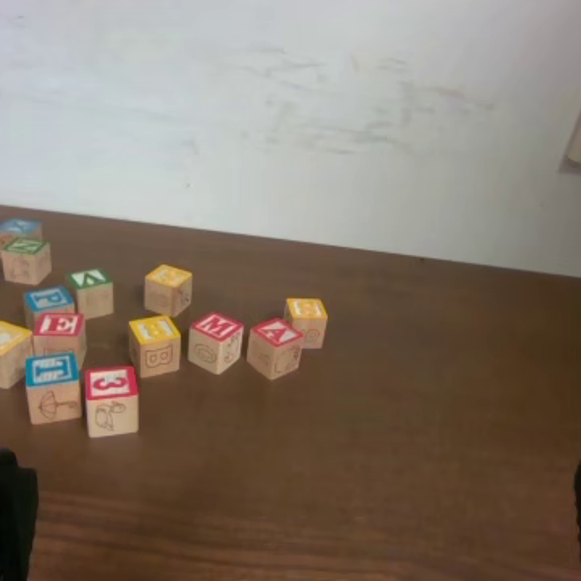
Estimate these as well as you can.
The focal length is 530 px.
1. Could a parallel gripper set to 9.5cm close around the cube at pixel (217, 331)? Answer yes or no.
yes
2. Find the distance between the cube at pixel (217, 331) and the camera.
39.2cm
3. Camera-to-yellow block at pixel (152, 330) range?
38.2cm
